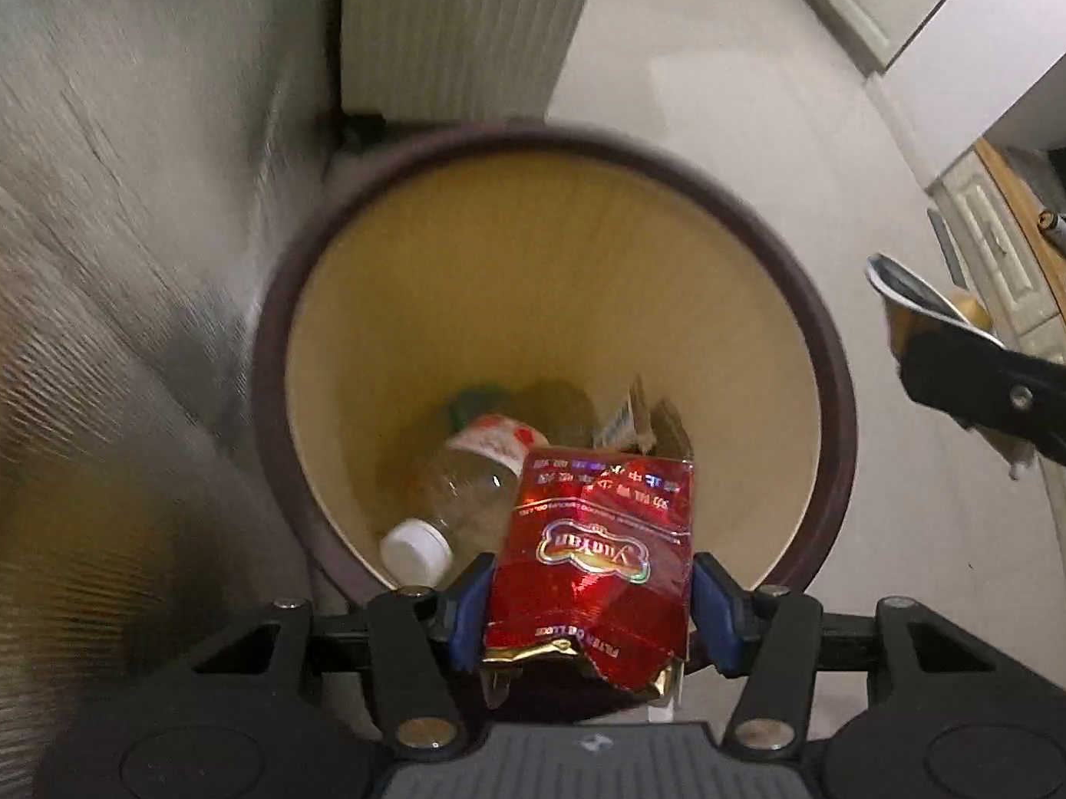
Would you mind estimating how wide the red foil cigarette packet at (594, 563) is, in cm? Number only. 4.6
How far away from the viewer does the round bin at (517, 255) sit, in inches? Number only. 12.6
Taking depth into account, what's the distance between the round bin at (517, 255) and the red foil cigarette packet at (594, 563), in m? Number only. 0.236
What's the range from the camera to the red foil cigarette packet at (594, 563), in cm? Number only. 12.9
